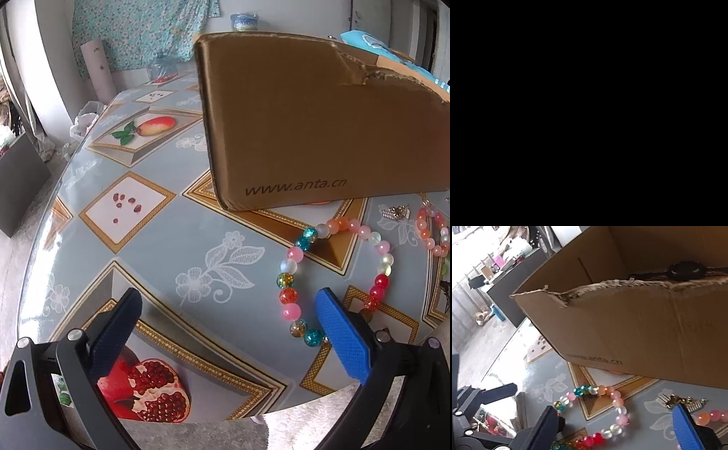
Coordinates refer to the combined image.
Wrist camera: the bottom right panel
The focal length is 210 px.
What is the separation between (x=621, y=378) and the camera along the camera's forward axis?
21.5cm

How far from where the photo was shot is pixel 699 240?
256mm

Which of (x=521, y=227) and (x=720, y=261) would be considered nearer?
(x=720, y=261)

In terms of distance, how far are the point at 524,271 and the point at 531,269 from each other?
5.9 centimetres

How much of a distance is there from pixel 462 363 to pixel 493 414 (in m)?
1.945

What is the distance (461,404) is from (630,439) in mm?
206

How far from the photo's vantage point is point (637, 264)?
13.57 inches

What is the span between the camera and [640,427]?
16.7 centimetres

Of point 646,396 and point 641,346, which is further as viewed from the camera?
point 646,396

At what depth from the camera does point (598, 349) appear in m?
0.195

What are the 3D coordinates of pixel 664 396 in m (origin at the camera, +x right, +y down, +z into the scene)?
(0.067, 0.053, 0.177)

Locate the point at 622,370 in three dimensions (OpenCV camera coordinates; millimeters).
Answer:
(33, 33, 208)

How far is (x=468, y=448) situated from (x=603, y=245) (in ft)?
1.089

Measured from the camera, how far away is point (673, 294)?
0.105m

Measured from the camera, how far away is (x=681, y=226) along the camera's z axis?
0.257 metres

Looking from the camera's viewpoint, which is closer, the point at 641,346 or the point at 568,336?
the point at 641,346

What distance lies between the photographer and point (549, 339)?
0.231 m

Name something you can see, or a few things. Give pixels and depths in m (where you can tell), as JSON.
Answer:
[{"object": "small bracelet", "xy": [724, 423]}, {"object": "big bracelet", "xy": [598, 423]}, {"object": "box", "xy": [714, 334], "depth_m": 0.111}, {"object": "black watch", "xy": [693, 271], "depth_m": 0.265}, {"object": "metal clip", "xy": [687, 401]}]
